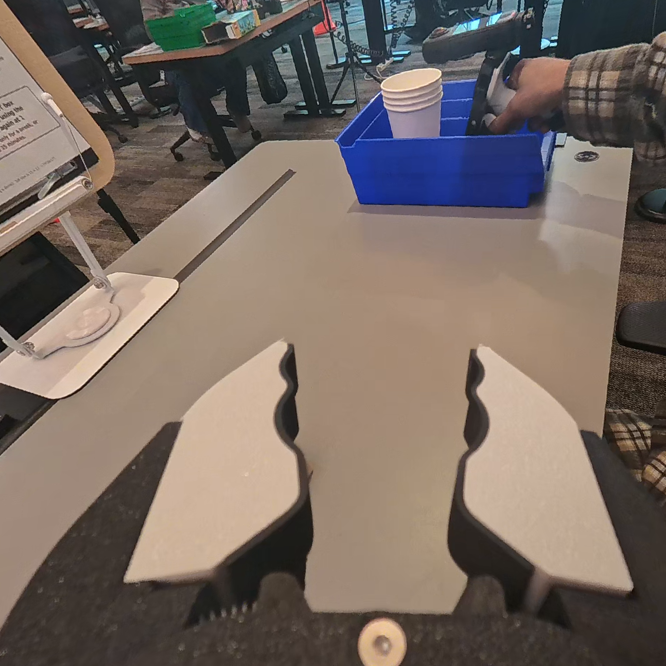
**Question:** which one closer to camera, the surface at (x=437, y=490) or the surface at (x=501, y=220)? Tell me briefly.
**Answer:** The surface at (x=437, y=490) is closer to the camera.

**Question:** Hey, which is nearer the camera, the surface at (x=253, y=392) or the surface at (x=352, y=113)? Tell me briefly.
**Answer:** Closer: the surface at (x=253, y=392)

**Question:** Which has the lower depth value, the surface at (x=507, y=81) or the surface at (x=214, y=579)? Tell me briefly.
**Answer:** The surface at (x=214, y=579), I think.

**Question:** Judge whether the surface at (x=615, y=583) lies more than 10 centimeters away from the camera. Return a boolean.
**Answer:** false

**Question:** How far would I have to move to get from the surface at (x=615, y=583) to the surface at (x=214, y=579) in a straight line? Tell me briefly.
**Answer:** I get 6 centimeters.

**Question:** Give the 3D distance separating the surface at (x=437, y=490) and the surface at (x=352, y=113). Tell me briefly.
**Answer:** Close to 351 centimeters.

